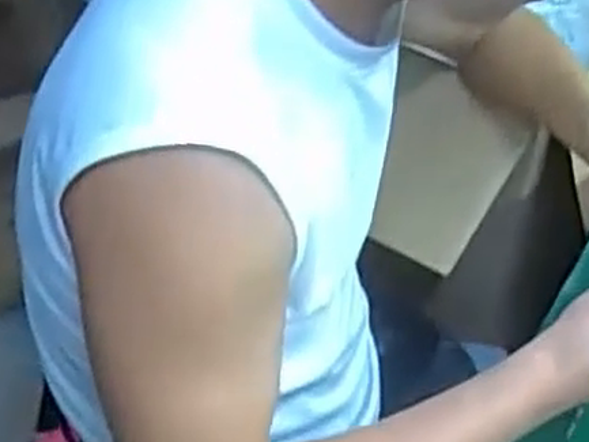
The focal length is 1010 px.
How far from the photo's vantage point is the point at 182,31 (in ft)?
1.629

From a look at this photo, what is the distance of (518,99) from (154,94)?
440 mm

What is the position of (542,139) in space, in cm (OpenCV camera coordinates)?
(21.7, -7.2, 87.7)

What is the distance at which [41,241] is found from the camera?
561mm

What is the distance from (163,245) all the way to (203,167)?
4.7 centimetres

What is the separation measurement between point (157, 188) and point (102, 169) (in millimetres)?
27

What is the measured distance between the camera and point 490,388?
1.881 feet

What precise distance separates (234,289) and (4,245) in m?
1.236

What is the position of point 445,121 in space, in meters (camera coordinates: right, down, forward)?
(0.134, -0.088, 0.890)

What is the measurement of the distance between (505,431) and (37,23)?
1300 mm

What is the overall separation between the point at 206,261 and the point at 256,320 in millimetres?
40

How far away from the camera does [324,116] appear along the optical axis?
0.542m

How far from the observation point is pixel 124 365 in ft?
1.728

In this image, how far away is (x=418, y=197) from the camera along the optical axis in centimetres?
84.8

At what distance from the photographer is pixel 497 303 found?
3.291 feet

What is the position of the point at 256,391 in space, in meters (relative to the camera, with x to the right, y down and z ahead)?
(-0.019, 0.086, 0.521)

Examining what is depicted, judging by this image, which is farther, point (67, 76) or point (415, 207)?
point (415, 207)

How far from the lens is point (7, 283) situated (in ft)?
5.621

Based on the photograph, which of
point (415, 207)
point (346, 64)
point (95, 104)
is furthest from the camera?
point (415, 207)

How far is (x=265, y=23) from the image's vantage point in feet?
1.647

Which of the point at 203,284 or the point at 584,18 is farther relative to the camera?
the point at 584,18

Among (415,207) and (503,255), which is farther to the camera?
(503,255)

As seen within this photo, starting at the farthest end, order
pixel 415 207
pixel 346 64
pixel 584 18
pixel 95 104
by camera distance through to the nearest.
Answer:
pixel 584 18 > pixel 415 207 > pixel 346 64 > pixel 95 104
